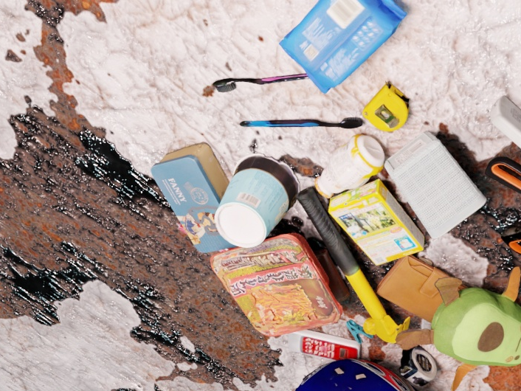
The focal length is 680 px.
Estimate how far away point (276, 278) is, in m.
1.042
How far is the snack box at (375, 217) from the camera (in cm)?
101.8
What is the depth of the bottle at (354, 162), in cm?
96.6
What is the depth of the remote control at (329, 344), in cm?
124.6
